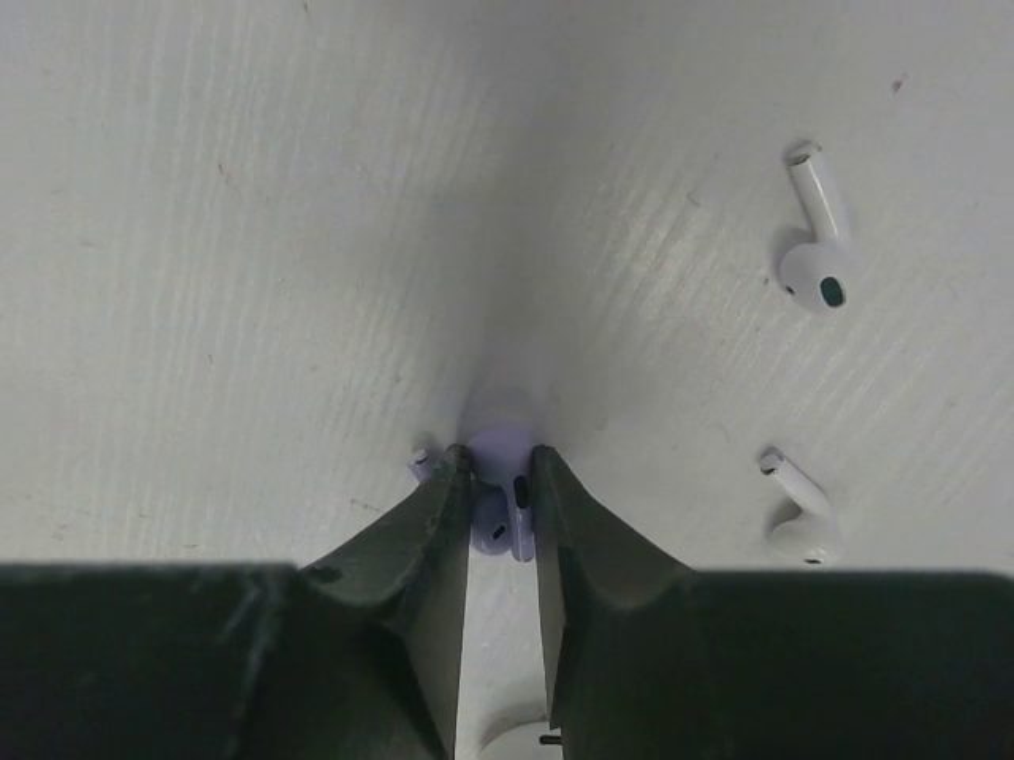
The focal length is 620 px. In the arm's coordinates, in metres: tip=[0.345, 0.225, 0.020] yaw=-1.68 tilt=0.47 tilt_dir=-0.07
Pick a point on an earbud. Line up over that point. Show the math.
Earbud: at (815, 269)
Spot straight below the gripper: (503, 457)
Error right in the picture ≈ 0.062 m
Error up in the picture ≈ 0.049 m
Picture right, in the arm's axes = (cos(yaw), sin(yaw)) = (cos(-1.68), sin(-1.68)) = (-0.109, -0.994)
Picture up, in the arm's axes = (-sin(yaw), cos(yaw)) = (0.994, -0.109)
Move = error right × picture right + error up × picture up = 0.062 × (-0.109, -0.994) + 0.049 × (0.994, -0.109) = (0.042, -0.067) m
New position = tip + move = (0.345, 0.225) + (0.042, -0.067) = (0.387, 0.158) m
Length of the move = √(0.042² + (-0.067)²) = 0.079 m
Lined up already (within 0.02 m)? 0.079 ≥ 0.02, so no
